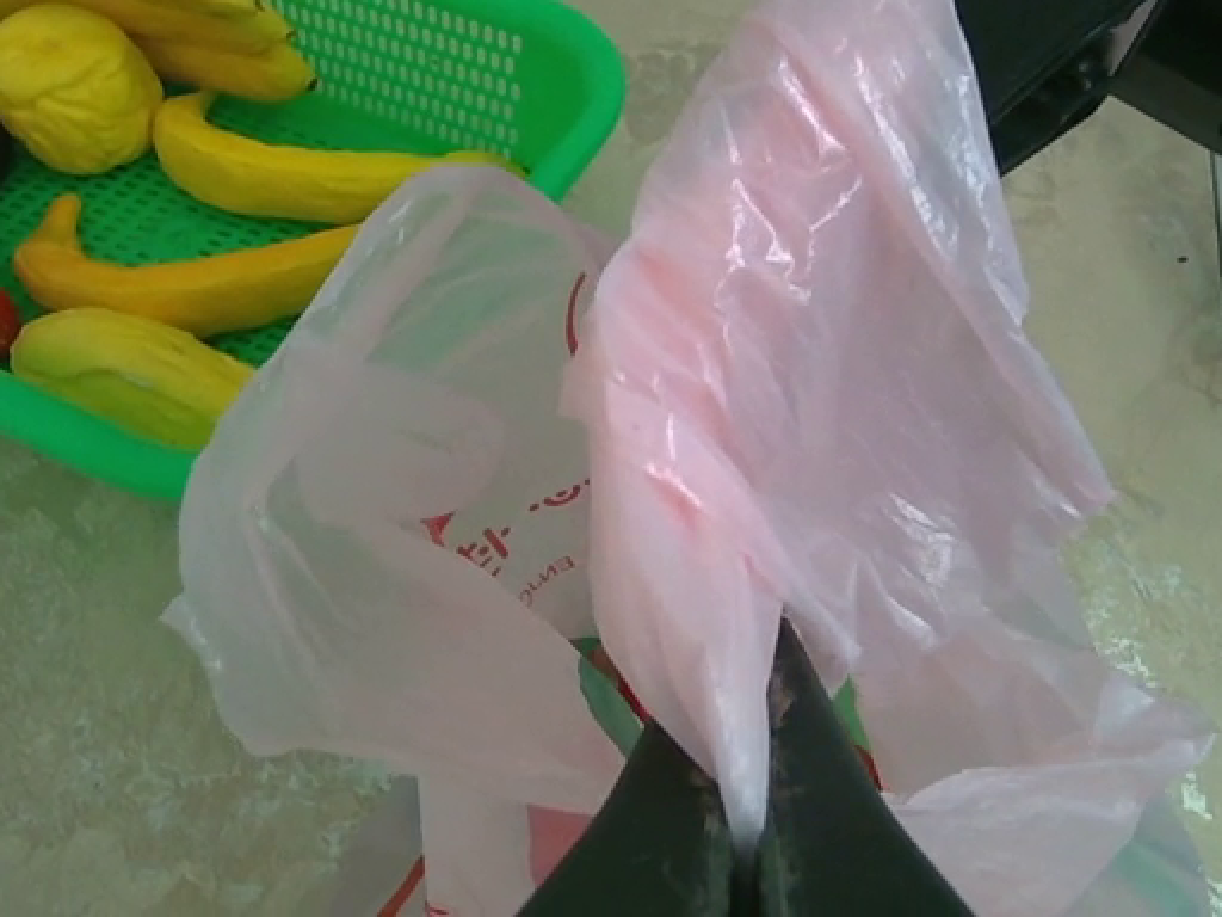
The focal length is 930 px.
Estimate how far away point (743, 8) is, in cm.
59.6
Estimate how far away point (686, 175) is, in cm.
8.3
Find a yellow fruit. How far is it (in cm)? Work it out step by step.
Location: (70, 82)
Edge pixels: (16, 136), (128, 39)
Apparent span = √((128 − 16)² + (136 − 39)²) = 148 px
True span ≈ 6.5 cm
Depth = focal length × true span ÷ apparent span = 930 × 6.5 ÷ 148 = 40.8 cm
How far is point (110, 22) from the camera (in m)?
0.424
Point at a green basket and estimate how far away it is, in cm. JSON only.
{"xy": [440, 58], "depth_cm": 44.2}
